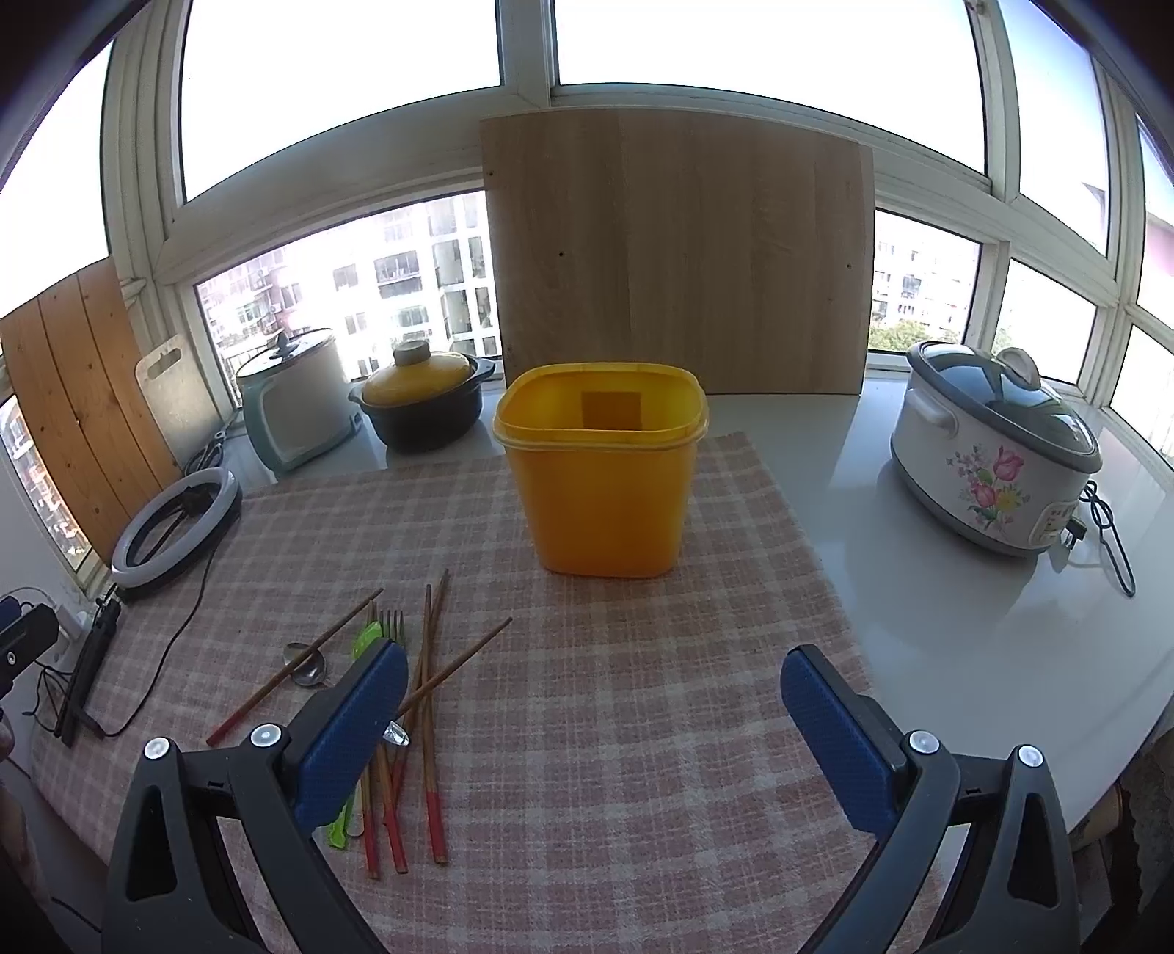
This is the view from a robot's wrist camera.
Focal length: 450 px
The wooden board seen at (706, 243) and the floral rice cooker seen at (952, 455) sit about 0.393 m from each other.
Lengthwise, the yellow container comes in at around 0.172 m.
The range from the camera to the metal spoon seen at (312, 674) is 0.294 m.
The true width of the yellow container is 0.121 m.
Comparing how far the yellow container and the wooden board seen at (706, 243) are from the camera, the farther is the wooden board.
